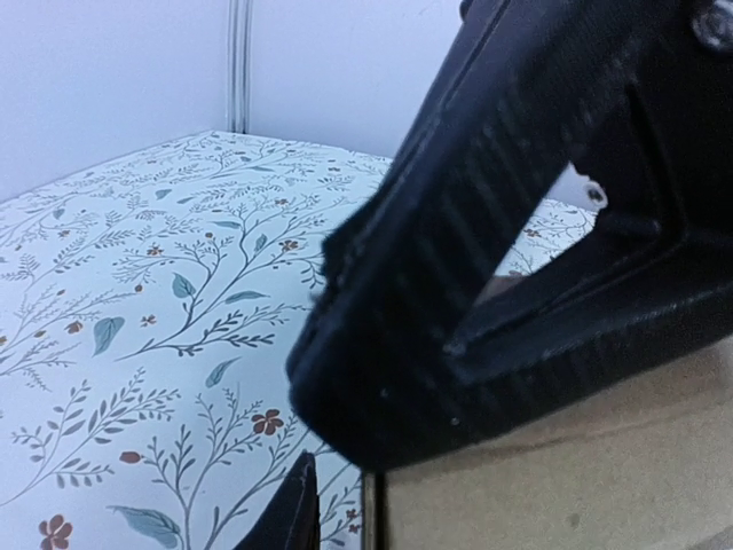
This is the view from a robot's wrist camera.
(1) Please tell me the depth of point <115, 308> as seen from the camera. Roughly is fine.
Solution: 21 cm.
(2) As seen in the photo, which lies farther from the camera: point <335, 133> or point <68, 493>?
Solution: Point <335, 133>.
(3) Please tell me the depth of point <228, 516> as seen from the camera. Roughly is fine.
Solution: 6 cm.
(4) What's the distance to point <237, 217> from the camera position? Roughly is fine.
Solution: 33 cm.
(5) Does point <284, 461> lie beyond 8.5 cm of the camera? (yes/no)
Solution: Yes.
